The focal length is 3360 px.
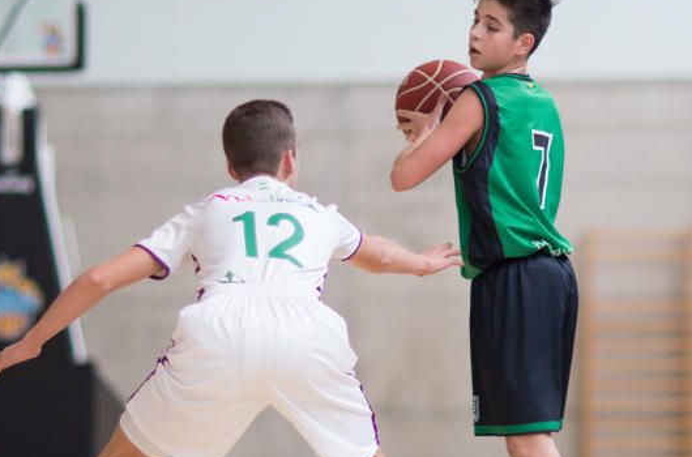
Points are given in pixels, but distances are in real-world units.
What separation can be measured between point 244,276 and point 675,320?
2424 centimetres

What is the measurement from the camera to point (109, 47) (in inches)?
1271

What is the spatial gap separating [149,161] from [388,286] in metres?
2.63

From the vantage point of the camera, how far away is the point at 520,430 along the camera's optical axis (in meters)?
7.81

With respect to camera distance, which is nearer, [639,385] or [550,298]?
[550,298]

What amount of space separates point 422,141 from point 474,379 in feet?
1.89

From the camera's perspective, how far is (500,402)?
25.7 ft

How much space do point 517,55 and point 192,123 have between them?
24.2 meters

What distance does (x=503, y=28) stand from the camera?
8.16 m

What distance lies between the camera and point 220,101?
106ft

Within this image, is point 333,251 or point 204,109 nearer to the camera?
point 333,251

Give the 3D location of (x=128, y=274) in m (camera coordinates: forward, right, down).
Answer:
(7.08, -0.46, 0.10)

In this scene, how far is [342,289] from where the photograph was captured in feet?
105

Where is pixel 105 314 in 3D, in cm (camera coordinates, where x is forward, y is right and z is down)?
(3229, -232, 82)

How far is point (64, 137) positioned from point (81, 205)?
2.33 ft

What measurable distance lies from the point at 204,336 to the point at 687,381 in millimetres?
24030

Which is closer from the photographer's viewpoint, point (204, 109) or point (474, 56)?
point (474, 56)

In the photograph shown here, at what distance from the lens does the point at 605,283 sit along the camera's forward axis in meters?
31.4

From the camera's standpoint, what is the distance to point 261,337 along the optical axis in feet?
23.1

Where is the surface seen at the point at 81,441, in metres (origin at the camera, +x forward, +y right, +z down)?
(24.23, -1.91, 1.54)

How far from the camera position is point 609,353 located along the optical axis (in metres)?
31.2
